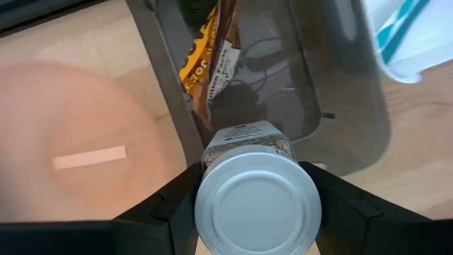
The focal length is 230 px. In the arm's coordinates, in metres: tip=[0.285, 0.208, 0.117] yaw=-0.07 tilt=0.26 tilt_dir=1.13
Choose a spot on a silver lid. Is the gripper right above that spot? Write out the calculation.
Silver lid: at (255, 195)
Going straight down, the gripper lands at: (249, 169)
Offset right in the image ≈ -0.004 m
Offset up in the image ≈ 0.002 m
Image right, in the arm's axes = (cos(yaw), sin(yaw)) = (cos(-0.07), sin(-0.07)) = (0.998, -0.070)
Image up, in the arm's axes = (-sin(yaw), cos(yaw)) = (0.070, 0.998)
Move = offset right · image right + offset up · image up = -0.004 · (0.998, -0.070) + 0.002 · (0.070, 0.998) = (-0.004, 0.002) m
New position = tip + move = (0.285, 0.208) + (-0.004, 0.002) = (0.281, 0.210) m
Distance to move = √((-0.004)² + 0.002²) = 0.004 m
Lined up (within 0.02 m)? 0.004 < 0.02, so yes
